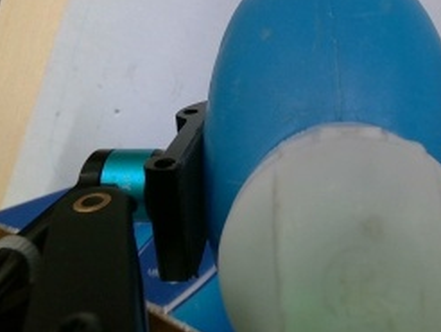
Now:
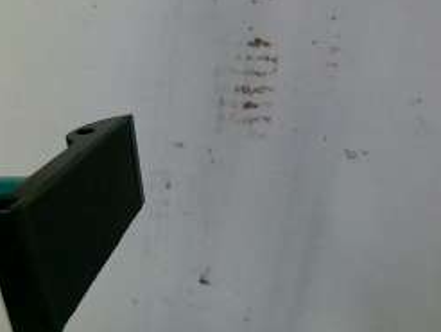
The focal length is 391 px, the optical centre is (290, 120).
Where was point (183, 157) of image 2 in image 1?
hidden
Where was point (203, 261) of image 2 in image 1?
hidden
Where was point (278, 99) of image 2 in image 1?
hidden
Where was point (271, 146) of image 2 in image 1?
hidden
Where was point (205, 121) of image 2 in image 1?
hidden
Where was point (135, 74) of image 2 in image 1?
out of view
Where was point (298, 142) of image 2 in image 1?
hidden
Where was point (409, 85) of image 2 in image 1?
out of view
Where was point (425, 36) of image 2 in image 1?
out of view
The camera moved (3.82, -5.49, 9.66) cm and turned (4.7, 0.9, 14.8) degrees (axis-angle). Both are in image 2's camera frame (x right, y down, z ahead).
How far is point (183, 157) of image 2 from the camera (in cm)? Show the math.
In image 1: hidden, so can't triangulate
Estimated depth ≈ 29.0 cm
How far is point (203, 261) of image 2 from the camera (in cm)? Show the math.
In image 1: hidden, so can't triangulate
Estimated depth ≈ 29.0 cm
